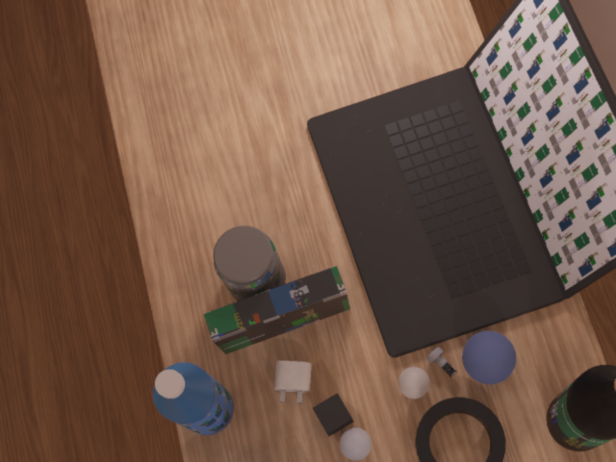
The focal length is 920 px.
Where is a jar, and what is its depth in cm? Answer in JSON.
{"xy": [247, 262], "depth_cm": 113.2}
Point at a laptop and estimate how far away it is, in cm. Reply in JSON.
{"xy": [479, 182], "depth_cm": 125.1}
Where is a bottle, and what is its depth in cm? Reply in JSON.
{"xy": [192, 398], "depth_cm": 103.2}
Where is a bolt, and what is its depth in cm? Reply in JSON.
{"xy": [441, 361], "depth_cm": 117.5}
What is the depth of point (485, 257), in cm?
121.7
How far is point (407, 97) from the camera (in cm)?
130.0
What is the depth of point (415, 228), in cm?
123.9
